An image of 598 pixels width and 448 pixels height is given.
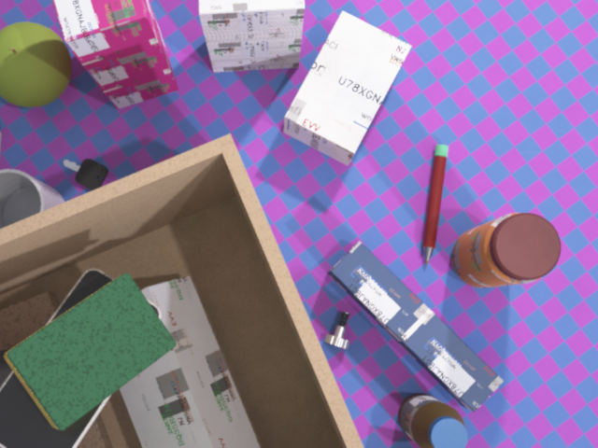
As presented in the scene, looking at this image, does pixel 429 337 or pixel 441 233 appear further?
pixel 441 233

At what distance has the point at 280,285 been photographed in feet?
1.828

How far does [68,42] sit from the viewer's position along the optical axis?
23.36 inches

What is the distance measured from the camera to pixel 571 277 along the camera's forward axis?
0.787 meters

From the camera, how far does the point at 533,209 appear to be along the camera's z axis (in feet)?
2.602

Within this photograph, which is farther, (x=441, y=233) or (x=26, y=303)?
(x=441, y=233)

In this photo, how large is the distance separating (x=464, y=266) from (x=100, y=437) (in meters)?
0.382

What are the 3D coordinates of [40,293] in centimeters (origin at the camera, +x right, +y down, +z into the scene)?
(-26.0, 7.0, 76.5)

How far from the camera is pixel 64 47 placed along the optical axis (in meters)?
0.750

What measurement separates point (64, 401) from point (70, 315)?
0.210 feet

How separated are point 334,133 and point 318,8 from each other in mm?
162

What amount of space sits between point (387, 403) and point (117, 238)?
31.1cm

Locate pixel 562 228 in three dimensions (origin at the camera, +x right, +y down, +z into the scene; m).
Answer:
(0.265, 0.004, 0.792)

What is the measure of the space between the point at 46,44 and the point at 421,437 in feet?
1.644

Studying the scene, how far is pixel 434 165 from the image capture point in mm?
786

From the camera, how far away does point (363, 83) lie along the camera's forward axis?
0.736 m

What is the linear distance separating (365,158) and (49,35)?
336 millimetres

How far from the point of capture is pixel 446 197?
792 mm

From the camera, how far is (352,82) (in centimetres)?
73.6

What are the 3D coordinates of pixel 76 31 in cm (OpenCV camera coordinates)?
(-17.3, -15.0, 59.1)
